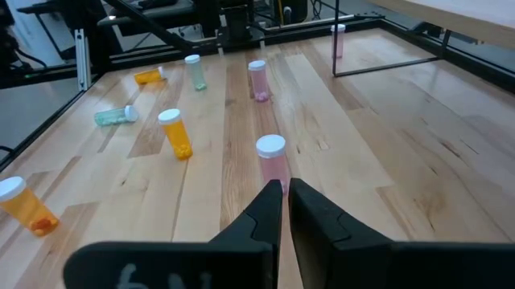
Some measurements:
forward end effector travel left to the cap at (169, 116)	20 centimetres
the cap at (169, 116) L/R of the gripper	left
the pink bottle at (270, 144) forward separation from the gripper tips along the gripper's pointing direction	12 centimetres
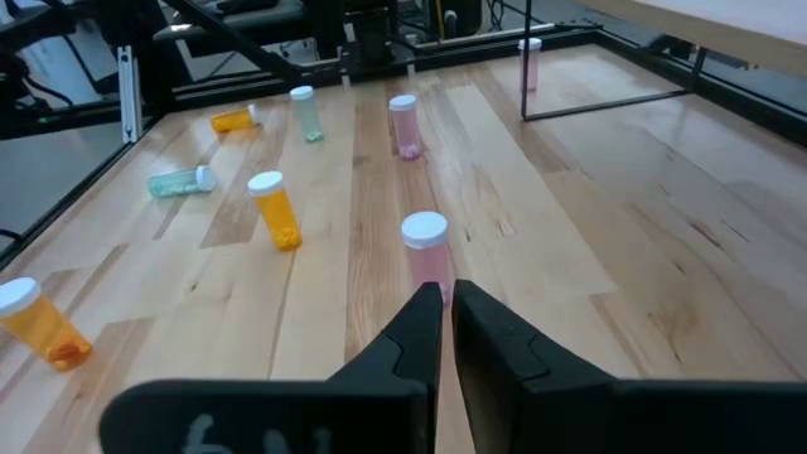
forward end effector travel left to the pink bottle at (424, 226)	12 centimetres
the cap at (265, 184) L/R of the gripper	left
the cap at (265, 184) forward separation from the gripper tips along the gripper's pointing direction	20 centimetres
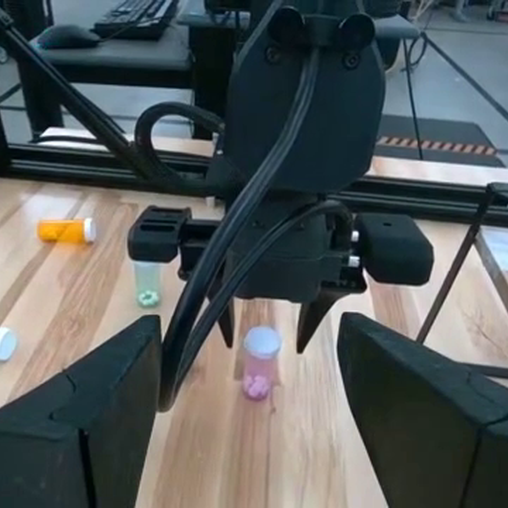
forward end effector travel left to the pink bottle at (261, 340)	20 centimetres
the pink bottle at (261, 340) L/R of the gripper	right
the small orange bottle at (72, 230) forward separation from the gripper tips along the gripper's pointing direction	40 centimetres
